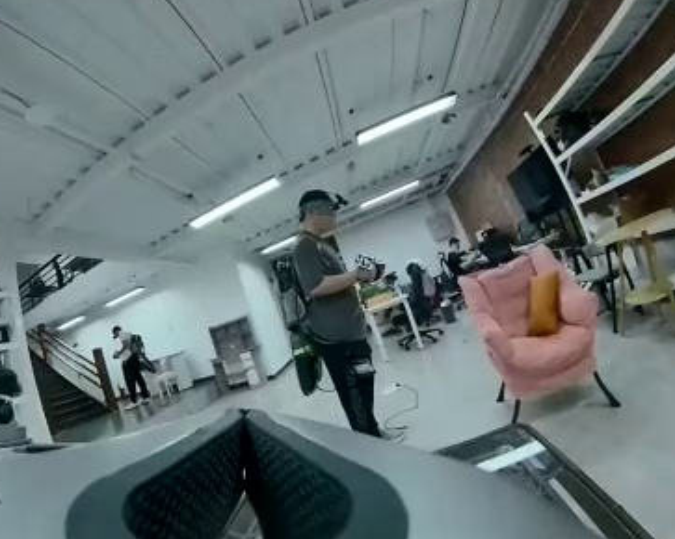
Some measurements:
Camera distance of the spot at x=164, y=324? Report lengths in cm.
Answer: It's about 447.8 centimeters away.
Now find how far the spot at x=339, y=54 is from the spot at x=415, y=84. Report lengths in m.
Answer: It comes to 1.301 meters.
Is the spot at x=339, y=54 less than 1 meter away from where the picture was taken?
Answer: No.
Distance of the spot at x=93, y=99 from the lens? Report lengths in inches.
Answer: It's 52.6 inches away.
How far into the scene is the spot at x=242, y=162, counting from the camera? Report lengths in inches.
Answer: Depth: 124.6 inches.
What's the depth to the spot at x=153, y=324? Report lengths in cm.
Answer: The camera is 444.1 centimeters from the spot at x=153, y=324.
